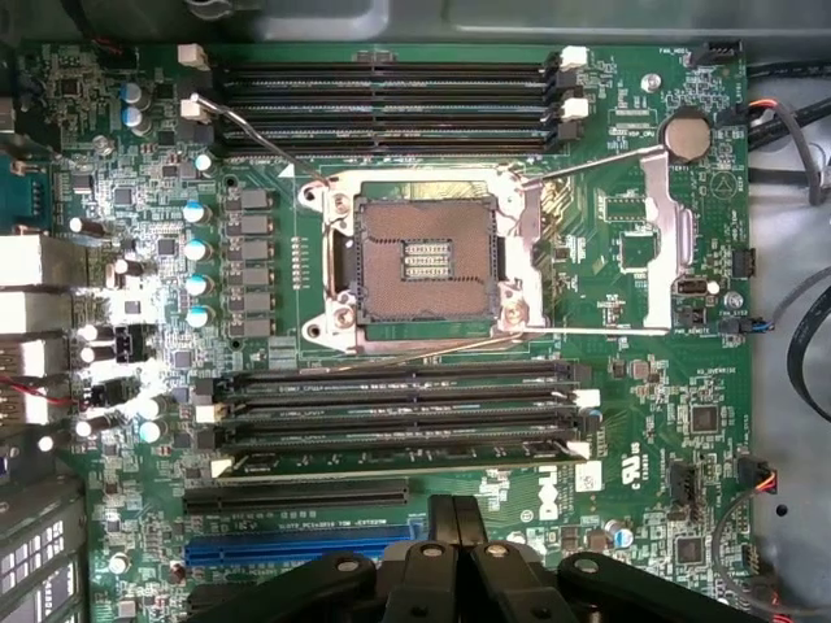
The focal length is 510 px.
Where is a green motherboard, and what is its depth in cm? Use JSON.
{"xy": [384, 271], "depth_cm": 21.3}
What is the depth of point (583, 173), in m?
0.22
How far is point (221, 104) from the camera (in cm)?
19.9
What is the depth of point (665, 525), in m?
0.22
